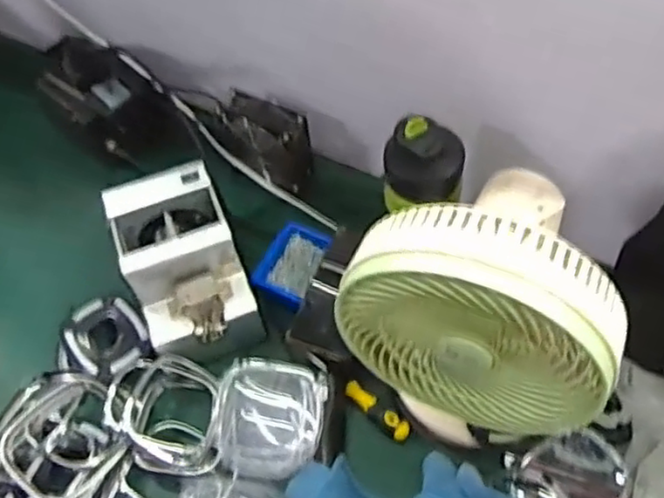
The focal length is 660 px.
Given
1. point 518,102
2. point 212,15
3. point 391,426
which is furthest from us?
point 212,15

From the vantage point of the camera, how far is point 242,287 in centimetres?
77.5

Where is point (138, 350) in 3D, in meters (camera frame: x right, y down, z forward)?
(-0.229, 0.121, 0.795)

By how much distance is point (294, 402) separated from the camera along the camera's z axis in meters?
0.72

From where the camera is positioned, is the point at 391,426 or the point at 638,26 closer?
the point at 391,426

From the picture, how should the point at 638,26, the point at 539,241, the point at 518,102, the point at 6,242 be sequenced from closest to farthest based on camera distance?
1. the point at 539,241
2. the point at 638,26
3. the point at 518,102
4. the point at 6,242

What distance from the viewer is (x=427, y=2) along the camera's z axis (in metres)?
0.94

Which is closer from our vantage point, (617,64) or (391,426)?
(391,426)

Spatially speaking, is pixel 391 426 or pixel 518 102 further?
pixel 518 102

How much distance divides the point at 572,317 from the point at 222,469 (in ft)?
1.40

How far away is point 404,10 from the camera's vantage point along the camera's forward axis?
37.67 inches

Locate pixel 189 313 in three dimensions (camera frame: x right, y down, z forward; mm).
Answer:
(-157, 73, 742)

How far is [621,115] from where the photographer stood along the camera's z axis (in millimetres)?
860

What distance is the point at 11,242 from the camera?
1.15 m

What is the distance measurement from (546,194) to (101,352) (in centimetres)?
55.7

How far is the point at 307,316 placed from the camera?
0.76 metres

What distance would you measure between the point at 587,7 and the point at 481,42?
14.3 centimetres

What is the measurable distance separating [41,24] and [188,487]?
2.750ft

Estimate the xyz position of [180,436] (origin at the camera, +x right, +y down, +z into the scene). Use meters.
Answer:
(-0.173, 0.216, 0.764)

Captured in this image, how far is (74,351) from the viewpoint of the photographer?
80.2 cm

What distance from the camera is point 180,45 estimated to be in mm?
1358

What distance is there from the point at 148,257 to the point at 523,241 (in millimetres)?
429

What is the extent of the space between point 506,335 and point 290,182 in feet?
1.62
